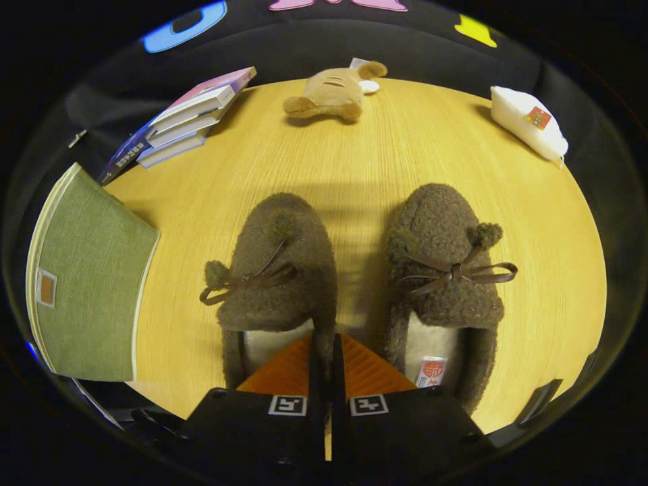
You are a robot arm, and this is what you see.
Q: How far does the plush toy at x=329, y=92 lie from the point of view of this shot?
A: 26.6 centimeters
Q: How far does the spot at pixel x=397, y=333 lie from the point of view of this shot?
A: 12.4 centimeters
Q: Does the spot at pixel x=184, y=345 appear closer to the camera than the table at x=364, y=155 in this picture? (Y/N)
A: Y
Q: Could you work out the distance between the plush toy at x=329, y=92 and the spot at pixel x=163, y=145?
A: 32.3 centimeters
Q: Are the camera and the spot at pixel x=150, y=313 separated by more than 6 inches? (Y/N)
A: Y
